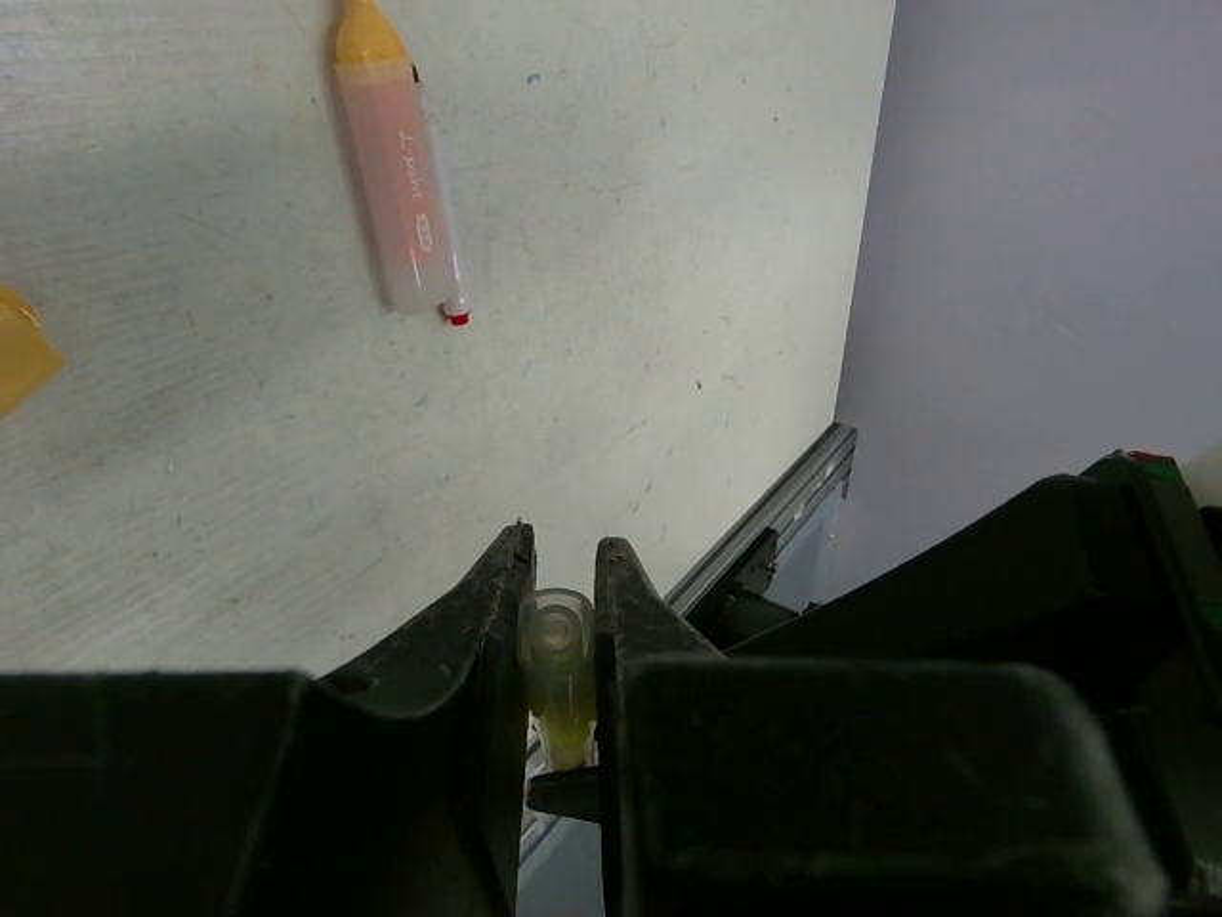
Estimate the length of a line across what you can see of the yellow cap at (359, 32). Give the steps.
Actual size ≈ 1.6 cm
Edge pixels: (338, 32), (396, 32)
Size in pixels = 396 - 338 = 58 px
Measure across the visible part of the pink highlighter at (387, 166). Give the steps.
Actual size ≈ 2.4 cm
Edge pixels: (362, 172), (435, 156)
Size in pixels = √((435 - 362)² + (172 - 156)²) = 75 px
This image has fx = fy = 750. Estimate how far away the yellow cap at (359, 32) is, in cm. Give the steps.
Depth = focal length · actual size / size in pixels = 750 · 1.6 / 58 = 20.7 cm
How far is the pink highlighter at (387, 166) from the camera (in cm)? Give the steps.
Depth = focal length · actual size / size in pixels = 750 · 2.4 / 75 = 24.0 cm
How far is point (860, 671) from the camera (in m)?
0.035
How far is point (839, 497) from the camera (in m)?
0.848
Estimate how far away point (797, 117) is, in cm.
47.5
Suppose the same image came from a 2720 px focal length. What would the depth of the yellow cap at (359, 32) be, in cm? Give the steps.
Depth = focal length · actual size / size in pixels = 2720 · 1.6 / 58 = 75.0 cm
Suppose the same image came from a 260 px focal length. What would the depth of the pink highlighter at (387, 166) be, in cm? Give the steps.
Depth = focal length · actual size / size in pixels = 260 · 2.4 / 75 = 8.3 cm
